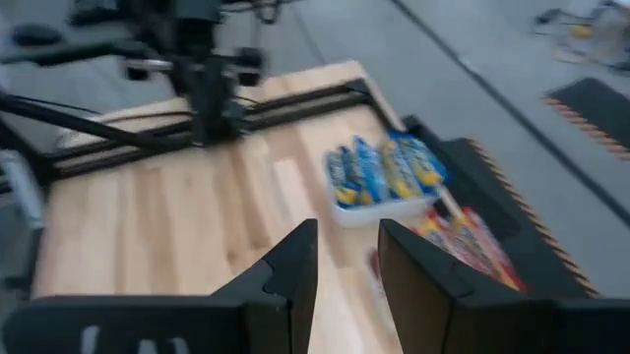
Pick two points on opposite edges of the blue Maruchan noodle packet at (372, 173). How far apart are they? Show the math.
Actual span ≈ 10.5 cm
Endpoints: (369, 145), (376, 202)
Span in pixels = √((376 − 369)² + (202 − 145)²) = 57 px
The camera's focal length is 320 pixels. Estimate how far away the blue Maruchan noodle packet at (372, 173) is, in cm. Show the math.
Distance = focal length × actual span ÷ span in pixels = 320 × 10.5 ÷ 57 = 58.9 cm
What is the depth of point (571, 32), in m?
2.46
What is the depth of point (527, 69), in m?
2.19
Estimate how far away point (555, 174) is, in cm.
165.6
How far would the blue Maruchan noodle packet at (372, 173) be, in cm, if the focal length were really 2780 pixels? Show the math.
Distance = focal length × actual span ÷ span in pixels = 2780 × 10.5 ÷ 57 = 512.1 cm
